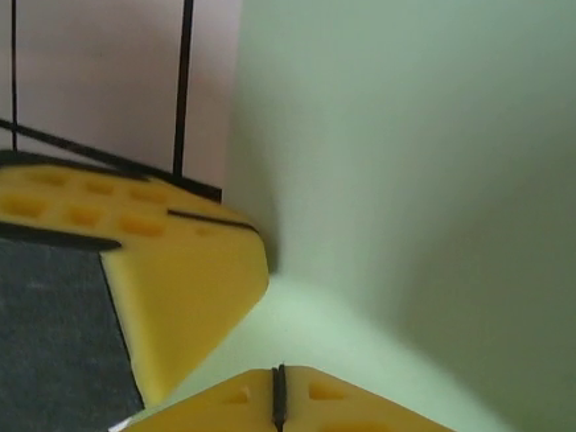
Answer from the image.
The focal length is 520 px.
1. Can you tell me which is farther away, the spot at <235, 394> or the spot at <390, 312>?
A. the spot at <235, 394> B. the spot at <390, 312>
B. the spot at <390, 312>
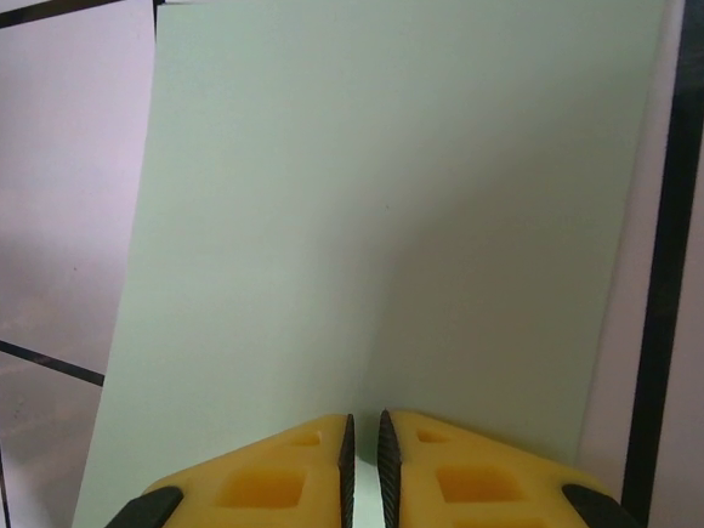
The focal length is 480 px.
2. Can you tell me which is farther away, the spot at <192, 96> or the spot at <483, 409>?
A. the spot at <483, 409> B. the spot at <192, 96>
B. the spot at <192, 96>
